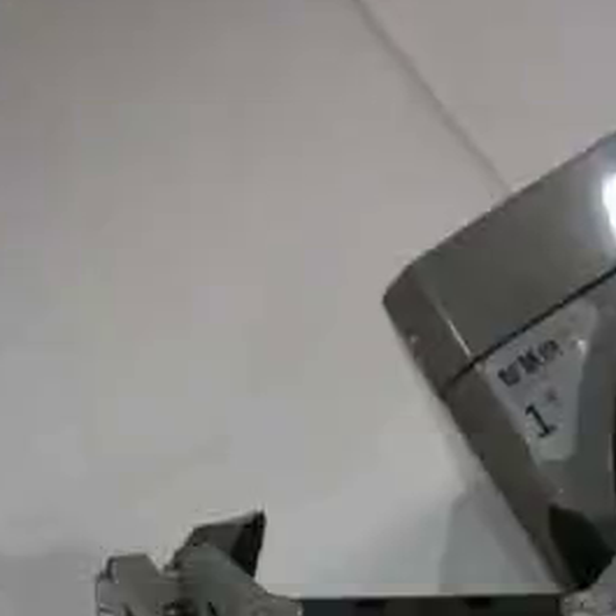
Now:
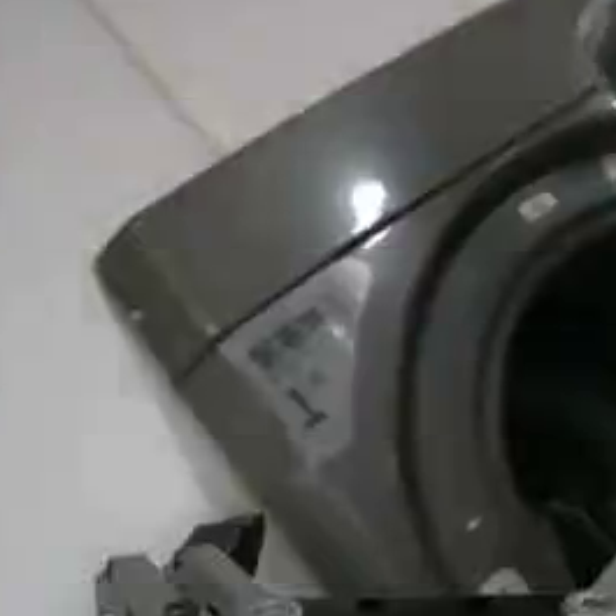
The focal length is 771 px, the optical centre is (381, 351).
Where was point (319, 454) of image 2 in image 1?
[548, 460]
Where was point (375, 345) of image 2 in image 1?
[599, 371]
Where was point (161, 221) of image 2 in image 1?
[436, 266]
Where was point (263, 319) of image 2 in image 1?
[513, 345]
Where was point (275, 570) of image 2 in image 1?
[511, 543]
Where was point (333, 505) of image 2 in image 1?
[557, 499]
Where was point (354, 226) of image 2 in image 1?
[590, 271]
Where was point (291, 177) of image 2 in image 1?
[540, 229]
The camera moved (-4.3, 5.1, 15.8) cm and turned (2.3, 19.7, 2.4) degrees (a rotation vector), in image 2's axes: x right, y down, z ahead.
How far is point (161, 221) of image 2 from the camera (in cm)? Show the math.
Match in image 1: (436, 266)
Lens distortion: small
Without the rotation = (436, 266) rotated by (-2.3, -19.7, -2.4) degrees = (163, 298)
Parallax in y = 298 - 221 = 77 px
Pixels from centre = 298 - 351 = -53 px
Depth = (focal length × move down - pixels from centre × move ahead) / parallax = (771 × 5.1 - (-53) × 15.8) / 77 = (3932.1 - (-837.4)) / 77 = 4769.5 / 77 = 61.9 cm
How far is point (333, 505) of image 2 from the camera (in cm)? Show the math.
Match in image 1: (557, 499)
Lens distortion: small
Without the rotation = (557, 499) rotated by (-2.3, -19.7, -2.4) degrees = (296, 527)
Parallax in x = 296 - 333 = -37 px
Pixels from centre = 296 - 381 = -85 px
Depth = (focal length × move right - pixels from centre × move ahead) / parallax = (771 × (-4.3) - (-85) × 15.8) / (-37) = (-3315.3 - (-1343)) / (-37) = -1972.3 / (-37) = 53.3 cm
